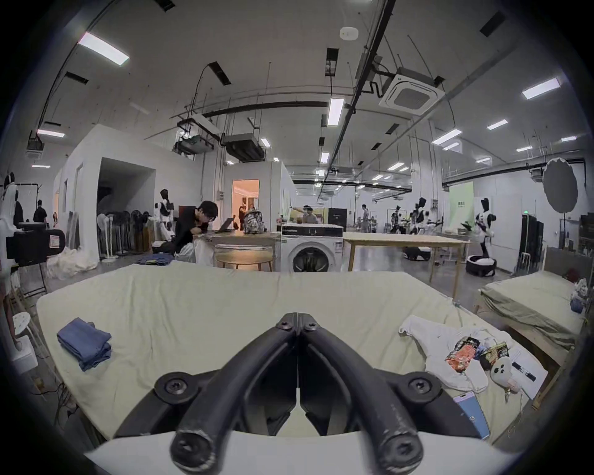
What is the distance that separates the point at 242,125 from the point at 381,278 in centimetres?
821.9

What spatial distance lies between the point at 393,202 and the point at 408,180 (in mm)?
1350

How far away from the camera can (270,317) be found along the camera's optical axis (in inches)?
23.25

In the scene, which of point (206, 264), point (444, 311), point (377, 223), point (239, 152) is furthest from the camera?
point (377, 223)

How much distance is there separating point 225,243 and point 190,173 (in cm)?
540.8

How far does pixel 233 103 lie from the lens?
4.63m

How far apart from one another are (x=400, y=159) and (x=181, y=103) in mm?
9148

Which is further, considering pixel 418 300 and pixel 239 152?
pixel 239 152

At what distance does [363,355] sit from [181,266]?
121.6 centimetres

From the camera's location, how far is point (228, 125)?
562.9 cm

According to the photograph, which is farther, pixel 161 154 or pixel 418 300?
pixel 161 154

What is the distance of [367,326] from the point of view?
1.716 feet

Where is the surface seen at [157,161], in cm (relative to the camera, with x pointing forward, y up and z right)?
(388.4, 230.8, -419.0)

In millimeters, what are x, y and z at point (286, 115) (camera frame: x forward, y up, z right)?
(6125, 5061, -425)

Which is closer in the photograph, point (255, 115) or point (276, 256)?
point (276, 256)

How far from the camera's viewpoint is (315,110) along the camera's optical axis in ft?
18.84

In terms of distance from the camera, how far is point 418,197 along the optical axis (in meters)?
5.55

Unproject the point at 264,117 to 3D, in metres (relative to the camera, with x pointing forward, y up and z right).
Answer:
(6.245, 5.098, -1.392)

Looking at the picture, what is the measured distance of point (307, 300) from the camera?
732mm

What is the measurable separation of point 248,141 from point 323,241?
495.3 centimetres

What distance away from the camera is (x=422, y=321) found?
0.45m

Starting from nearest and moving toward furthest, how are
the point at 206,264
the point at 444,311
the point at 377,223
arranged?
the point at 444,311
the point at 206,264
the point at 377,223

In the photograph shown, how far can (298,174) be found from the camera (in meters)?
8.46
